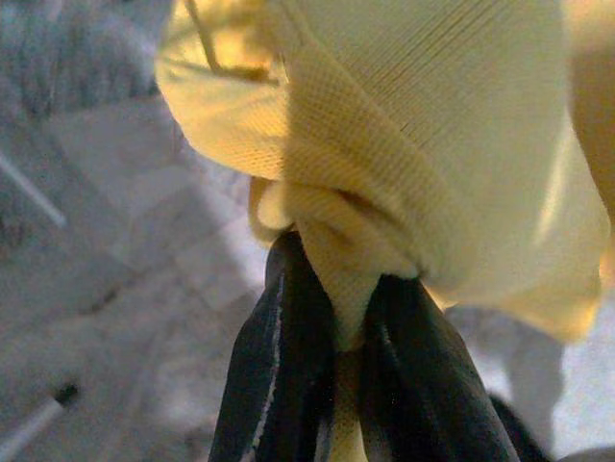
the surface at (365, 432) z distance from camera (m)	0.070
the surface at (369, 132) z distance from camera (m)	0.064
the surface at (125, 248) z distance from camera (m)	0.814
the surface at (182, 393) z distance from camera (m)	0.678
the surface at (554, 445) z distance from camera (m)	0.609
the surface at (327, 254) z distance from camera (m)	0.064
